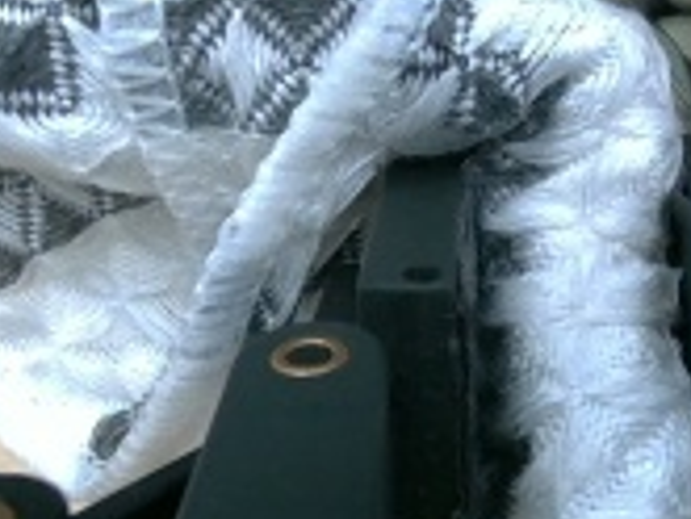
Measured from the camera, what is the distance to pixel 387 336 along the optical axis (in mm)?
77

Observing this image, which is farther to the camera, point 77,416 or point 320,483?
point 77,416

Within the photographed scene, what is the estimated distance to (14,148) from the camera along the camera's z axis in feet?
0.314

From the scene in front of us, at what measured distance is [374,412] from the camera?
0.218ft

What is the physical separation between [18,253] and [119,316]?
0.012 meters

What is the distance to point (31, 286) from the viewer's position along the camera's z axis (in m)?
0.109

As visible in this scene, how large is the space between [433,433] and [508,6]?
43 millimetres

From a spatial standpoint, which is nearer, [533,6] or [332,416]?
[332,416]

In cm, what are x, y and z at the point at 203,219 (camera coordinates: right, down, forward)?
(-1.4, -0.4, 9.9)

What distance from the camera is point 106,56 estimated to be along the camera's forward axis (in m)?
0.094

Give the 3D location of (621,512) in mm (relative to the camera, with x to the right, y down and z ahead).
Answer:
(24, 22, 75)

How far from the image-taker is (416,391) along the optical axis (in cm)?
7.7

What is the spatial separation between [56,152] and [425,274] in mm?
41

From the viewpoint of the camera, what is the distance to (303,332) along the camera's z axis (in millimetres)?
77

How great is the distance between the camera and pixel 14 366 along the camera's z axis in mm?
113

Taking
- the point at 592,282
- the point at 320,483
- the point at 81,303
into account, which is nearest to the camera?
the point at 320,483

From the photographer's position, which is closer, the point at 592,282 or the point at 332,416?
the point at 332,416

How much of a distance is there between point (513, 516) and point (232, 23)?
0.054 meters

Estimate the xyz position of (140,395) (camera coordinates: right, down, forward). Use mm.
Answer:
(-23, 16, 113)

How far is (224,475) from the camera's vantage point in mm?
63

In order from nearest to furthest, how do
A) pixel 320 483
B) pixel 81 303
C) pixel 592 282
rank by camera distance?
1. pixel 320 483
2. pixel 592 282
3. pixel 81 303

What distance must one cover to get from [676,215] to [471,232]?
0.072 ft
